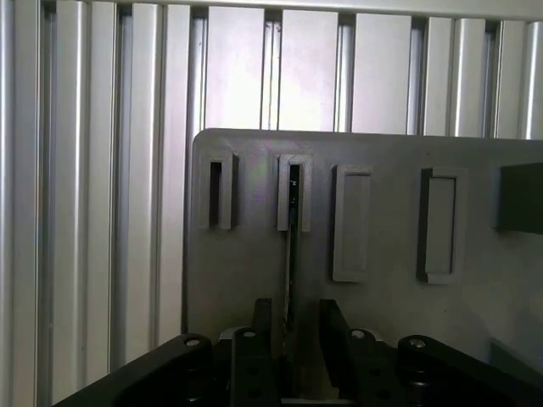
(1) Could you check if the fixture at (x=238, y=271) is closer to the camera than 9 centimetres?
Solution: no
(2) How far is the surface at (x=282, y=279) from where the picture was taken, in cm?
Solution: 17.4 centimetres
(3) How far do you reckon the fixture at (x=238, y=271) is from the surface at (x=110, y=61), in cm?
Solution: 13.2 centimetres
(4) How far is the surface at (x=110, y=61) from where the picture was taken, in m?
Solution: 0.178 metres
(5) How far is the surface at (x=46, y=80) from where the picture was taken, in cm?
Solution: 18.0 centimetres
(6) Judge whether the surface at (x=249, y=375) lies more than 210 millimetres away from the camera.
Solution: no
